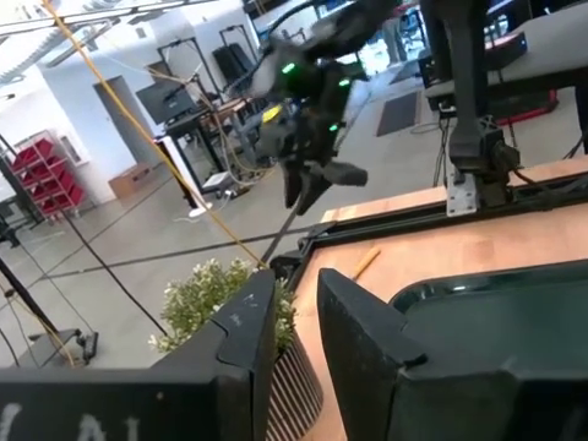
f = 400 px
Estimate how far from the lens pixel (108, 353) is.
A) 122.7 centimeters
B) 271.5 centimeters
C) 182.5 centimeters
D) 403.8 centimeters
B)
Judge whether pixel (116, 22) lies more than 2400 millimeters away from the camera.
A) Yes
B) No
A)
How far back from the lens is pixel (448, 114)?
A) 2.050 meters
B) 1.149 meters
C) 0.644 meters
B)
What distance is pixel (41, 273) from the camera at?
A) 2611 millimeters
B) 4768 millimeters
B)
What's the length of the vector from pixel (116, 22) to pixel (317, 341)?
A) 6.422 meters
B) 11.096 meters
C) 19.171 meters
A)
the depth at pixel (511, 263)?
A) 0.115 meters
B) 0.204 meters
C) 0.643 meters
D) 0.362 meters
C)
